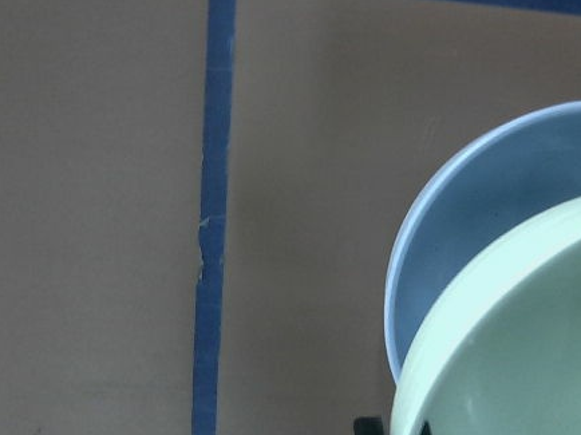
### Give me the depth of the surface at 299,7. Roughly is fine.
232 millimeters

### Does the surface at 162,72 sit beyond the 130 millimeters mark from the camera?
yep

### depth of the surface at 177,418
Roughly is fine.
261 millimeters

